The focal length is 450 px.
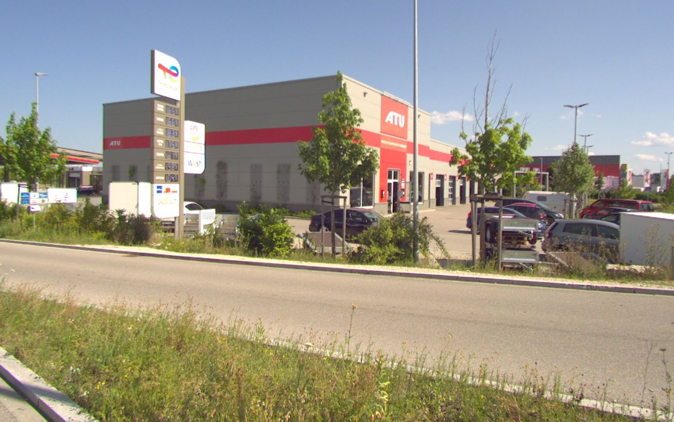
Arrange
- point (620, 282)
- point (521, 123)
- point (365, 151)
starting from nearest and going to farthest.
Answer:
point (620, 282), point (521, 123), point (365, 151)

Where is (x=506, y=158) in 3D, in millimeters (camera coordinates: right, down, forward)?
(4156, -1247, 11092)

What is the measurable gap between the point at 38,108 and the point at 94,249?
14085 mm

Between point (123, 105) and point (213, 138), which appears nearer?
point (213, 138)

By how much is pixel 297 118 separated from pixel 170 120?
1550 cm

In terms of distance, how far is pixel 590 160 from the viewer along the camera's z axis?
90.4ft

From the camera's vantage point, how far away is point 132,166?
3875 cm

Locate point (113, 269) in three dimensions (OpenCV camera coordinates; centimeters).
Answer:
(-498, 126, 1004)

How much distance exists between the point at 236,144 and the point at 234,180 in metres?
2.54

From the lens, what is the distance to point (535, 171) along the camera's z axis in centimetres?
1059

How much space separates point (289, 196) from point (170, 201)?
50.9 ft

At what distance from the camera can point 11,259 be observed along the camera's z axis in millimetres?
11708

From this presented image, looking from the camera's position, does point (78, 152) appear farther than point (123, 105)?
Yes

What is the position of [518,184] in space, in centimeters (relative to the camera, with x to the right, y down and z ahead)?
(432, -62, 1076)

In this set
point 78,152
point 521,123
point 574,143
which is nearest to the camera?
point 521,123

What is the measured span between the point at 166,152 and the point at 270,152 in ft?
53.9

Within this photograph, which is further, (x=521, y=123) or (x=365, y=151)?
(x=365, y=151)

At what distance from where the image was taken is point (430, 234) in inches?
492

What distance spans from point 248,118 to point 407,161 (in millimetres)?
14366

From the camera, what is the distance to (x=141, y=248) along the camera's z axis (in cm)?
1394

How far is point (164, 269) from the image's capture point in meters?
9.87

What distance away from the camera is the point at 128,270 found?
9923 mm

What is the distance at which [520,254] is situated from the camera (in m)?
13.9
